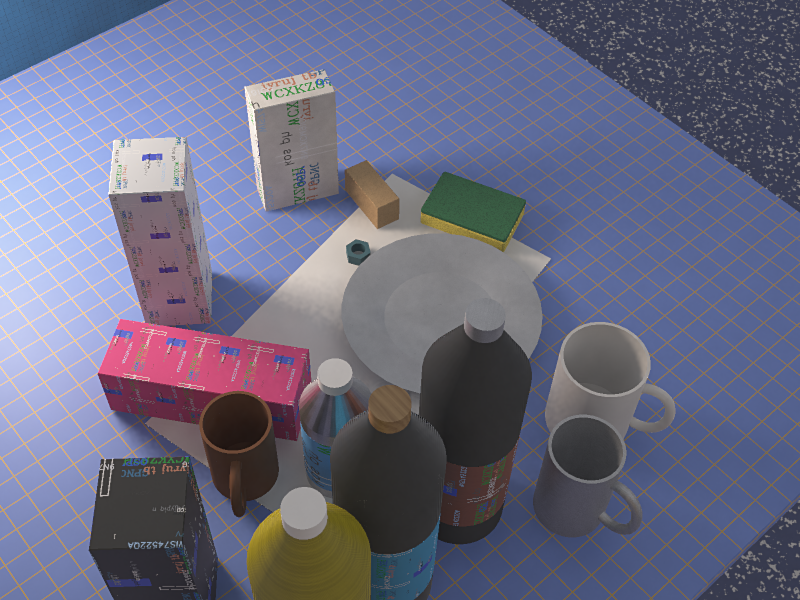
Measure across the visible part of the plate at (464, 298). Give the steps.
True size ~ 21.4 cm
Opposite edges: (346, 335), (529, 278)
Size in pixels = sqrt((529 - 346)**2 + (335 - 278)**2) = 192 px
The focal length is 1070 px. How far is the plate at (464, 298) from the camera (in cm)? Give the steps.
Distance from the camera = focal length * true size / size in pixels = 1070 * 21.4 / 192 = 119.3 cm
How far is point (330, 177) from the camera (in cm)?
125.2
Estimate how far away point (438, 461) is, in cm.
79.5
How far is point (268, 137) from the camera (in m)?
1.168
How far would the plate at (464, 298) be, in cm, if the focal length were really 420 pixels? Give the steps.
Distance from the camera = focal length * true size / size in pixels = 420 * 21.4 / 192 = 46.8 cm
